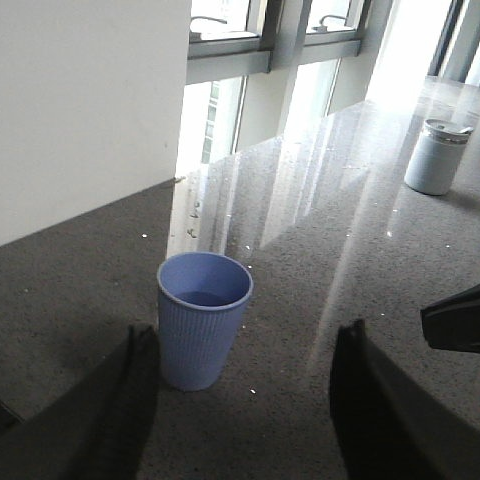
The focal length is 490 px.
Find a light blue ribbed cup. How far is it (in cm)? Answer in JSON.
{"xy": [200, 321], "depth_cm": 39.2}
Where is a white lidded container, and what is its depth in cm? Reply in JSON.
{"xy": [434, 154], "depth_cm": 93.2}
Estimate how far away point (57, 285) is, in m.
0.55
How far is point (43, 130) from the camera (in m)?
0.57
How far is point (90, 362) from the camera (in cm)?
45.8
